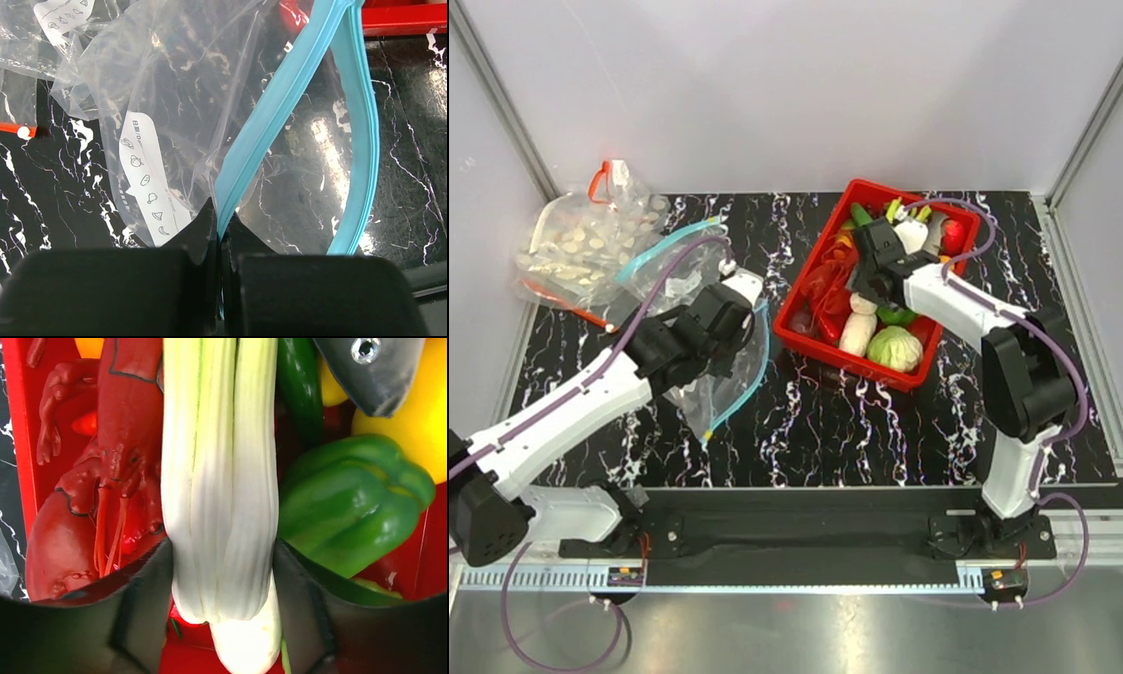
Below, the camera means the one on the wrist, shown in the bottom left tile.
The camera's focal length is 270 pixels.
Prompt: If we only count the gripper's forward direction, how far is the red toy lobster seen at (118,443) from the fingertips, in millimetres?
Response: 33 mm

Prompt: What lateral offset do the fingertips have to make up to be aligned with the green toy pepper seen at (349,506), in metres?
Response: 0.06 m to the right

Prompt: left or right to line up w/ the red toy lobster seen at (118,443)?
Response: left

